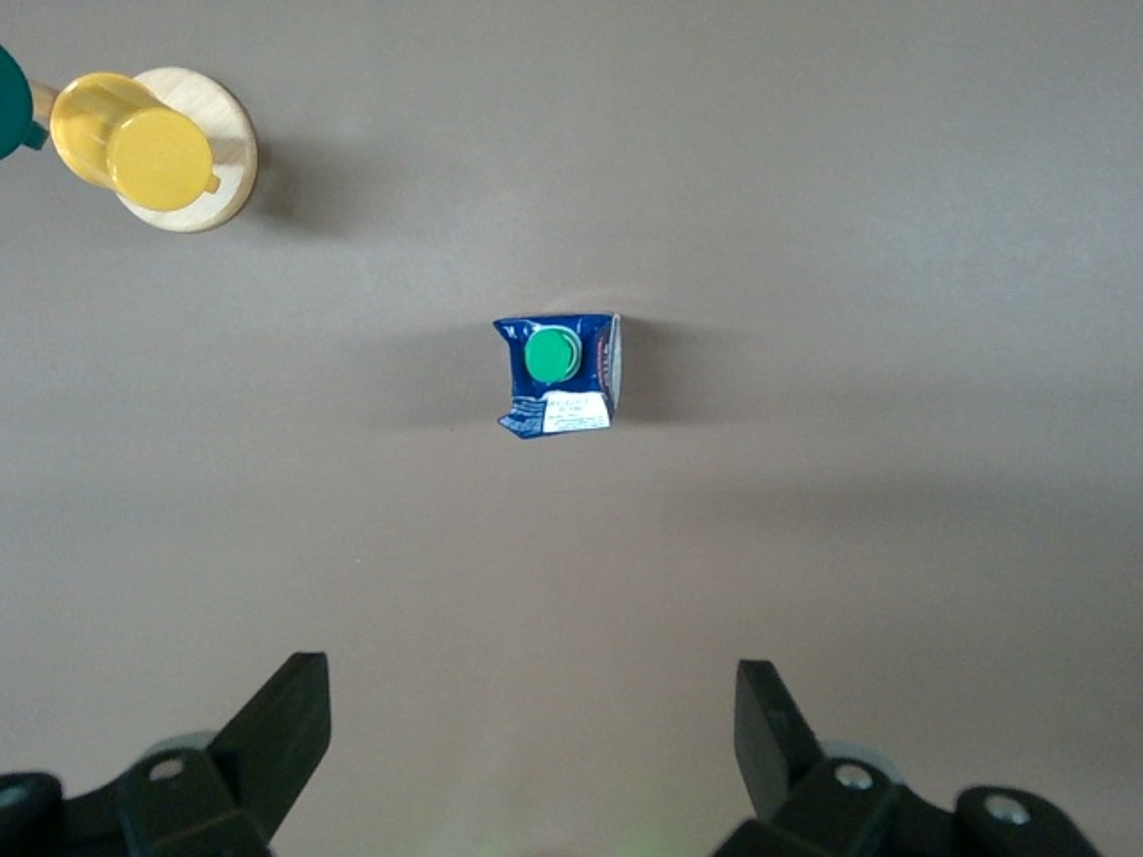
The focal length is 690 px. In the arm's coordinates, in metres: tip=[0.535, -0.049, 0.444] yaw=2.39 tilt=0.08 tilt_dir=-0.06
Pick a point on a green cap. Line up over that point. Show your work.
Green cap: pixel (554, 349)
Going straight down, the gripper lands at: (598, 435)
Error right in the picture ≈ -0.018 m
Error up in the picture ≈ 0.079 m
Picture right, in the arm's axes = (cos(yaw), sin(yaw)) = (cos(2.39), sin(2.39)) = (-0.731, 0.683)
Picture up, in the arm's axes = (-sin(yaw), cos(yaw)) = (-0.683, -0.731)
Move = error right × picture right + error up × picture up = -0.018 × (-0.731, 0.683) + 0.079 × (-0.683, -0.731) = (-0.041, -0.070) m
New position = tip + move = (0.535, -0.049) + (-0.041, -0.070) = (0.494, -0.119) m
Length of the move = √((-0.041)² + (-0.070)²) = 0.081 m
Already lined up (within 0.02 m)? 0.081 ≥ 0.02, so no
